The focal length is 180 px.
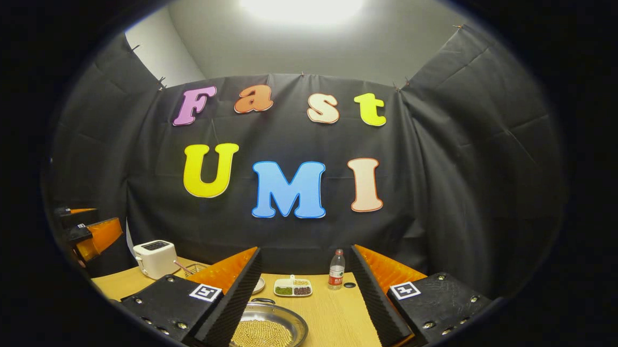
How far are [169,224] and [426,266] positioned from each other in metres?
1.43

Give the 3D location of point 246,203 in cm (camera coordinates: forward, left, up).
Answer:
(77.9, 29.8, -16.4)

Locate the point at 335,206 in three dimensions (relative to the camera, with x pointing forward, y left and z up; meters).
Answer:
(0.801, -0.128, -0.178)

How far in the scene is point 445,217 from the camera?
593 mm

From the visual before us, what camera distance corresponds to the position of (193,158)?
2.596ft

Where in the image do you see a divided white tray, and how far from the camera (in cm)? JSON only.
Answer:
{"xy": [292, 287], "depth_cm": 57.2}

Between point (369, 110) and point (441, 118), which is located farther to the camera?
point (369, 110)

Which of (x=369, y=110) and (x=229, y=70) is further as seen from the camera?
(x=229, y=70)

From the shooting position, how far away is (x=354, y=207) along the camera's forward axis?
0.80 meters

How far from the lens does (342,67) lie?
196.9cm

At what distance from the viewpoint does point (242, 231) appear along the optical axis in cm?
75.1

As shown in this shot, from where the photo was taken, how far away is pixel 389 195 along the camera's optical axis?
2.681 ft

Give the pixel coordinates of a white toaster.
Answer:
(156, 257)

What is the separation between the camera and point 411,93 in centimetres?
88.7

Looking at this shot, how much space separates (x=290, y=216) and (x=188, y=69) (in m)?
2.68

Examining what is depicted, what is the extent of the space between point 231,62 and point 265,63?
527 millimetres

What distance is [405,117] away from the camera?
2.953 ft

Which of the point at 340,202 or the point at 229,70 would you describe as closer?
the point at 340,202

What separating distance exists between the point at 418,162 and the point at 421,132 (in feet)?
0.67

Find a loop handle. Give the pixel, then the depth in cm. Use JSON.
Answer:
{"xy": [262, 300], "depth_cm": 46.6}
